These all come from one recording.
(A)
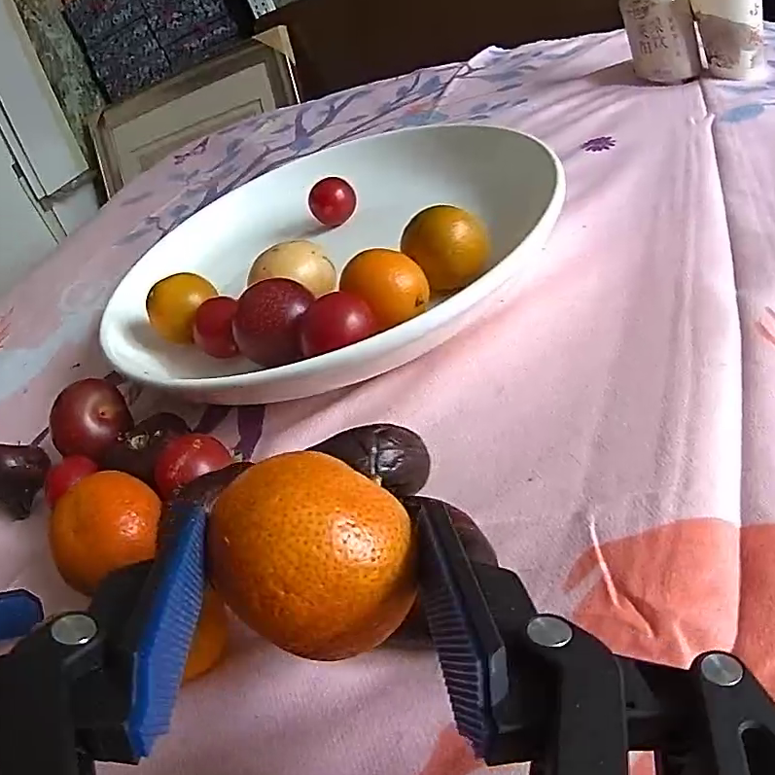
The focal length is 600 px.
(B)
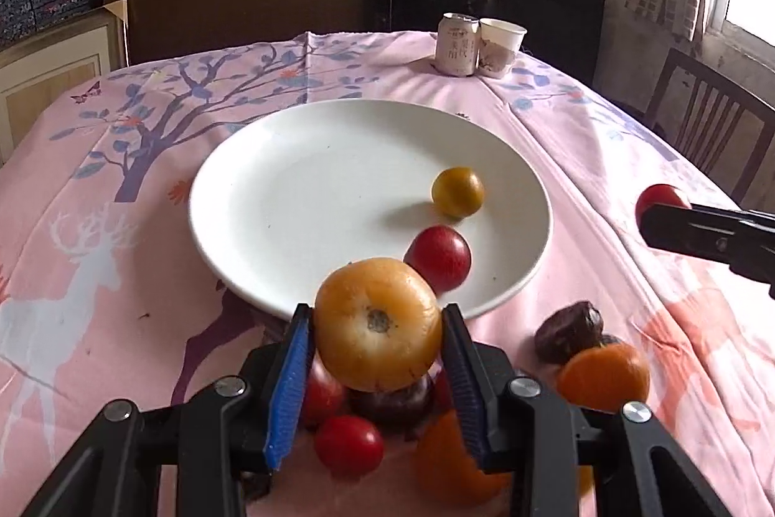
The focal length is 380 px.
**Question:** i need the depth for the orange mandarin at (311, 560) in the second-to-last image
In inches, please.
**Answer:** 4.1 inches

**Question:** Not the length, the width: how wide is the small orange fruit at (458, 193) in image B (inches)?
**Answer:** 1.5 inches

